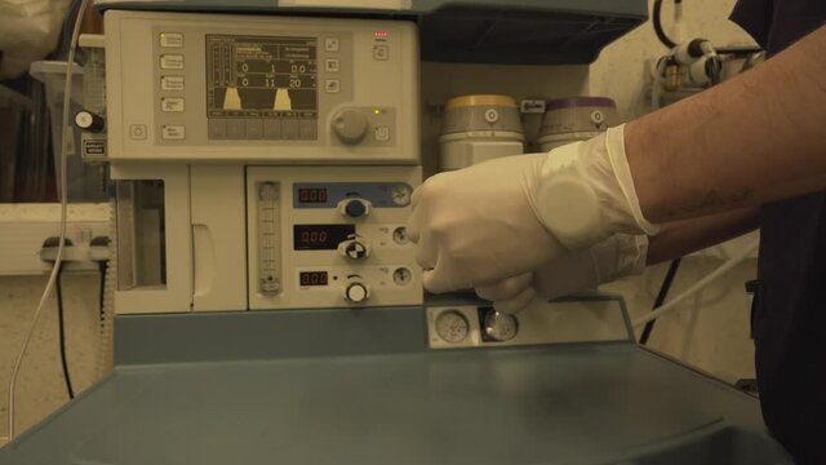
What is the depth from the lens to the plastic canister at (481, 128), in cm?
92.0
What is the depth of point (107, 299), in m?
0.893
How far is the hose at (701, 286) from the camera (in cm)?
128.9
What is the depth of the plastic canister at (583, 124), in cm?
96.7
